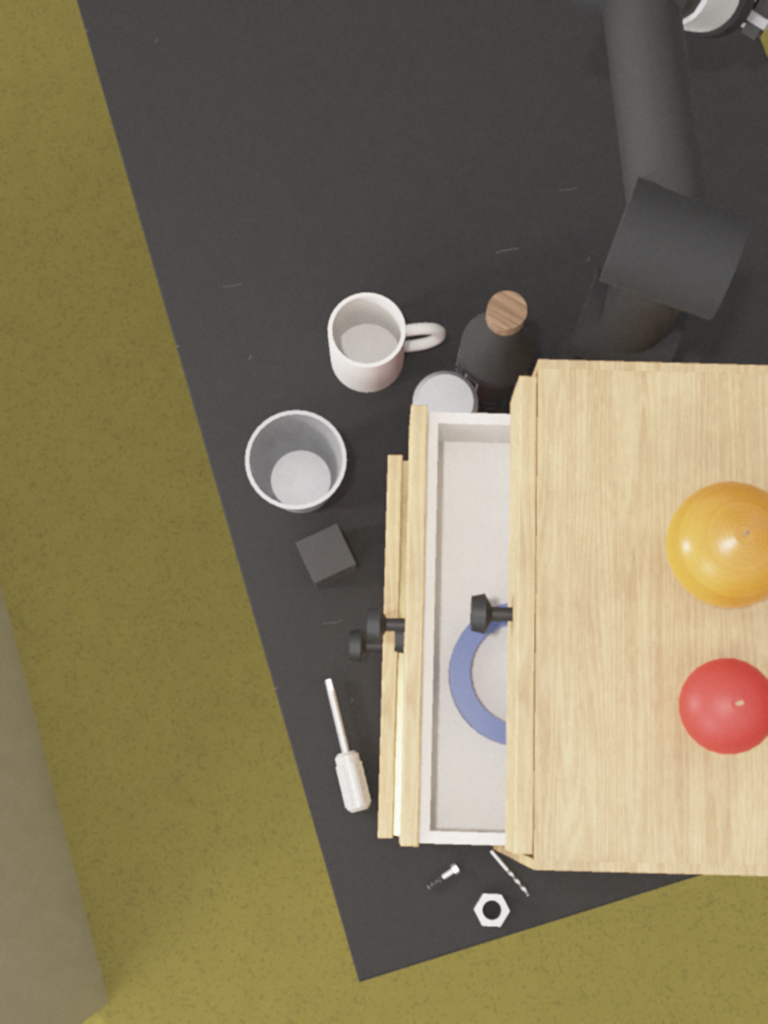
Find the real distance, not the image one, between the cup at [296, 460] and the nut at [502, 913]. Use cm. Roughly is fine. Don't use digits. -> forty-three centimetres
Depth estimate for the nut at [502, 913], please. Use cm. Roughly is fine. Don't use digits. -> one hundred twenty-seven centimetres
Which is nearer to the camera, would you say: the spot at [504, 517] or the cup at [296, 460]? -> the spot at [504, 517]
